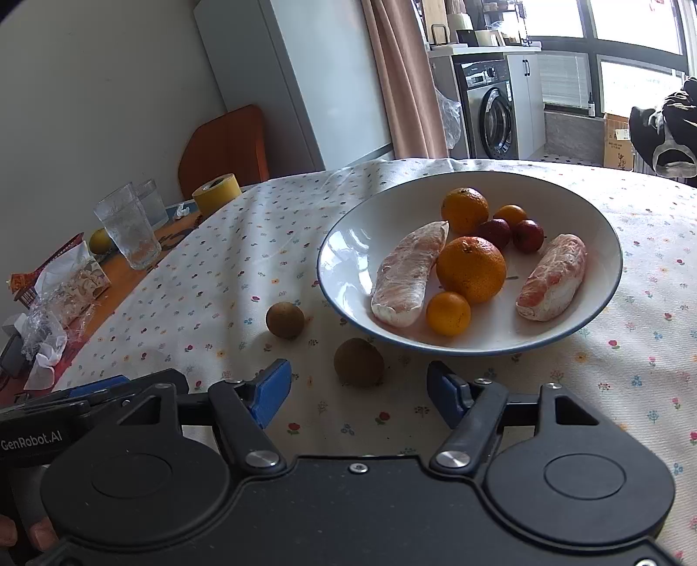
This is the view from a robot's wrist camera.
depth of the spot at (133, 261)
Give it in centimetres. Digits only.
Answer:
41.0
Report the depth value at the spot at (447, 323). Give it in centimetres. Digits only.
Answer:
17.0
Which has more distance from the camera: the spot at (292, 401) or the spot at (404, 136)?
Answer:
spot at (404, 136)
